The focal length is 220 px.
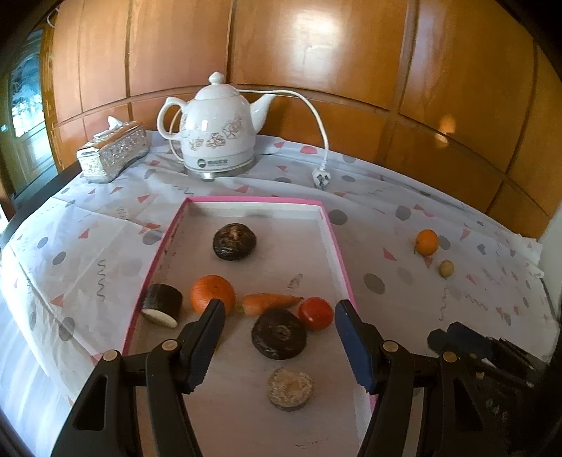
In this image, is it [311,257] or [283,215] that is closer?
[311,257]

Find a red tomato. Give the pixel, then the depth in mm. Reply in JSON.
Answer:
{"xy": [316, 312], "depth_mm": 173}

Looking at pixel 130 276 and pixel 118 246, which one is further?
pixel 118 246

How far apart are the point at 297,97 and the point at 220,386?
0.51 meters

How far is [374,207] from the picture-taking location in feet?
1.09

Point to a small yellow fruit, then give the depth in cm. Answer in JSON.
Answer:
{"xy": [446, 268], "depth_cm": 24.9}

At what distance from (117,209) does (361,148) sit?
518 mm

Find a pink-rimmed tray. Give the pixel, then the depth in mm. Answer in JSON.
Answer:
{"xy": [304, 246], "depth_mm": 260}

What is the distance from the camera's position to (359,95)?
35.6 centimetres

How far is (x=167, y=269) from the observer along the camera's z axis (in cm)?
21.4

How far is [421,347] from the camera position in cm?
17.4

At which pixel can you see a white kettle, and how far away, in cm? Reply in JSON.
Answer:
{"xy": [219, 136], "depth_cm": 32.2}

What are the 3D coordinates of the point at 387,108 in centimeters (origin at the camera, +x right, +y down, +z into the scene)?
(23.5, -29.5, 35.7)

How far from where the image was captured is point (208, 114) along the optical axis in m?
0.30

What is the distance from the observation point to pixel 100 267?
20.8 cm

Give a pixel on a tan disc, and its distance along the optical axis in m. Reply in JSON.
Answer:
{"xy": [289, 388], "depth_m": 0.125}

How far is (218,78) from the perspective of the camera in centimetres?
28.9

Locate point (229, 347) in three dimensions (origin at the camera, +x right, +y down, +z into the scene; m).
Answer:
(-0.042, 0.087, 0.165)

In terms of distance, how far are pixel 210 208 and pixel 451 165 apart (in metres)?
0.55

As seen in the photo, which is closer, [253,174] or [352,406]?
[352,406]

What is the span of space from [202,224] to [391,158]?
43.5cm

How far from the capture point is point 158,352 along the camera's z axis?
66mm

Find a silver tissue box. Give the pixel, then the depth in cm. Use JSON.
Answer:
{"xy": [112, 152], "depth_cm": 34.4}
